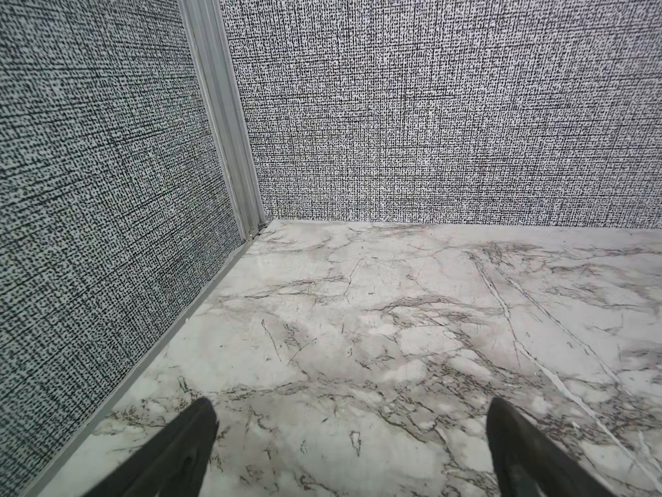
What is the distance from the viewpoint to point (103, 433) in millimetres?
227

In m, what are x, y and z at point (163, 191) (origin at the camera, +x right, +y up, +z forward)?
(-0.221, 0.070, 0.384)

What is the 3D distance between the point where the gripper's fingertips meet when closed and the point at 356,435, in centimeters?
13.6

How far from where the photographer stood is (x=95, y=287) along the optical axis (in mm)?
304

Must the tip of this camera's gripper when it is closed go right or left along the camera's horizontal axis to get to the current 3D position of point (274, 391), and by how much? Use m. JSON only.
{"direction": "left", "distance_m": 0.053}

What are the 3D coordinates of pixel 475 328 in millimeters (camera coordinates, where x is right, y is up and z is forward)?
(148, -76, 274)

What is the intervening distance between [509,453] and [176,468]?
3.45 inches

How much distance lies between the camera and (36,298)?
258 millimetres

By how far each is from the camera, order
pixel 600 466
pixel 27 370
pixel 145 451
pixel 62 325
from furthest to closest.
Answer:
pixel 62 325 → pixel 27 370 → pixel 600 466 → pixel 145 451

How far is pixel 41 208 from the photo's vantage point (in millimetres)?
262

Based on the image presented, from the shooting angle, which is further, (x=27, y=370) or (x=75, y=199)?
(x=75, y=199)

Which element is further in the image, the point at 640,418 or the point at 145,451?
the point at 640,418

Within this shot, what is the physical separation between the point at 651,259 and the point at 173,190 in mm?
642

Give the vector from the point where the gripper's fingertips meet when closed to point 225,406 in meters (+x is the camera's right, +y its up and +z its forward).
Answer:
(-0.092, -0.070, 0.141)

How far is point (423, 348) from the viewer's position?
261 millimetres

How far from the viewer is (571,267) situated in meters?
0.34

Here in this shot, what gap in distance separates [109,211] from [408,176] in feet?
1.39

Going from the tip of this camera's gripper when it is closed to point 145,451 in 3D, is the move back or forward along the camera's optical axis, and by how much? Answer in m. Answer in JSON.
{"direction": "back", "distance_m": 0.024}

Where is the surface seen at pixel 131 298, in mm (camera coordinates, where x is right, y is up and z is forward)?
(-235, -56, 342)

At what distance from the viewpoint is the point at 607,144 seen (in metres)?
0.40

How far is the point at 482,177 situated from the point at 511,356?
12.19 inches

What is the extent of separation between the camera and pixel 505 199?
461 millimetres

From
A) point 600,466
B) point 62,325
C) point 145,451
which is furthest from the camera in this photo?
point 62,325

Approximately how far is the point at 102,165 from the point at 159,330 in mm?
198

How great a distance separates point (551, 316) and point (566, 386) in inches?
3.19

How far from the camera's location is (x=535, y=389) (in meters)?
0.22

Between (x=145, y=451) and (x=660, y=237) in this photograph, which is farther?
(x=660, y=237)
